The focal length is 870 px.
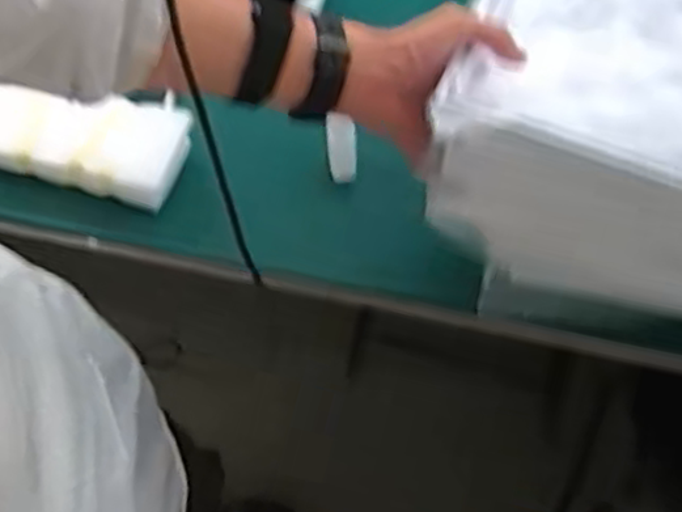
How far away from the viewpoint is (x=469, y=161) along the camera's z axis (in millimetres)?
571

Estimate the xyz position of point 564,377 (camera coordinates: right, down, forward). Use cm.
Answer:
(31.4, 17.0, 119.5)

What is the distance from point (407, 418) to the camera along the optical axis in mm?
1269

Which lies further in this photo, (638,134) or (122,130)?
(122,130)

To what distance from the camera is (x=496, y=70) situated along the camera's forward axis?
1.903 feet

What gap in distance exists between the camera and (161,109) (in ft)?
2.54

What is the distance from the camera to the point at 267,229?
0.77 metres

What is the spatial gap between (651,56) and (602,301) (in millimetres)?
199

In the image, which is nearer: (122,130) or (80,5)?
(80,5)

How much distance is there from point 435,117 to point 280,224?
25.5cm

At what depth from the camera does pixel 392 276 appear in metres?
0.76

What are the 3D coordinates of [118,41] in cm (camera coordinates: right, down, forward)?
(-11.8, -11.5, 47.8)

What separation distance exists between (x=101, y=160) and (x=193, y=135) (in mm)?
83

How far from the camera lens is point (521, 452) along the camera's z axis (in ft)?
3.96

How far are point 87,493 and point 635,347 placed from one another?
0.41 m

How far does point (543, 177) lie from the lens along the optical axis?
0.56 metres

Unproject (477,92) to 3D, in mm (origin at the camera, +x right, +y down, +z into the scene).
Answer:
(87, -104, 550)

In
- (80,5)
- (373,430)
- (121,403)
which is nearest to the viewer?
(80,5)

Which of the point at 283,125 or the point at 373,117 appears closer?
the point at 373,117

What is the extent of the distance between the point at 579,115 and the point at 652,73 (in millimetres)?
66

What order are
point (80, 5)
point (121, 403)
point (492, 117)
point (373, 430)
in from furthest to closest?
point (373, 430), point (121, 403), point (492, 117), point (80, 5)

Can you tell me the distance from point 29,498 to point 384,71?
32.0 centimetres

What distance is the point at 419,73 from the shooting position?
56.2cm
